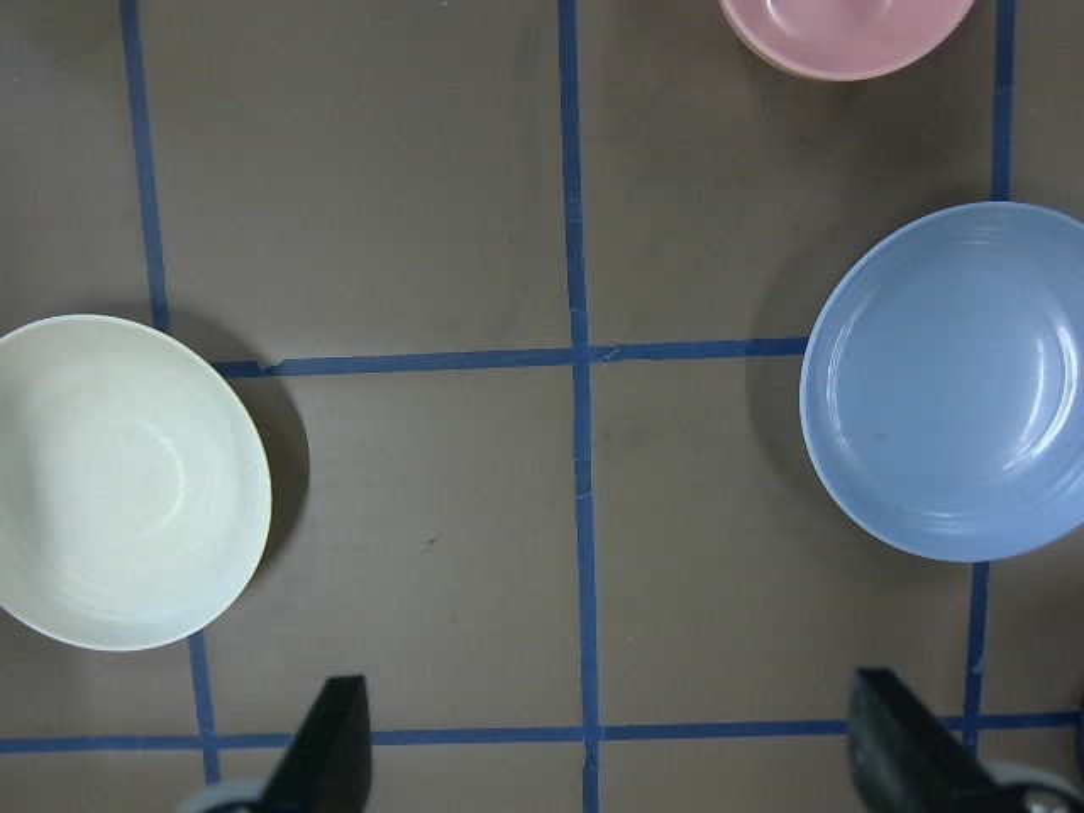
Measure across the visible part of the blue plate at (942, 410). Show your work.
Real span ~ 19.5 cm
Opposite edges: (941, 212), (941, 559)
Apparent span = 559 - 212 = 347 px
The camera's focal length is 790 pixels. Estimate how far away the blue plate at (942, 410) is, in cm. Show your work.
Depth = focal length * real span / apparent span = 790 * 19.5 / 347 = 44.4 cm
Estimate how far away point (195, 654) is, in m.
0.497
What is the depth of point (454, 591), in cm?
48.6
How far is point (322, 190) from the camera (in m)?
0.451
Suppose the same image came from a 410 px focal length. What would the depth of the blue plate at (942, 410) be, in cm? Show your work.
Depth = focal length * real span / apparent span = 410 * 19.5 / 347 = 23.0 cm
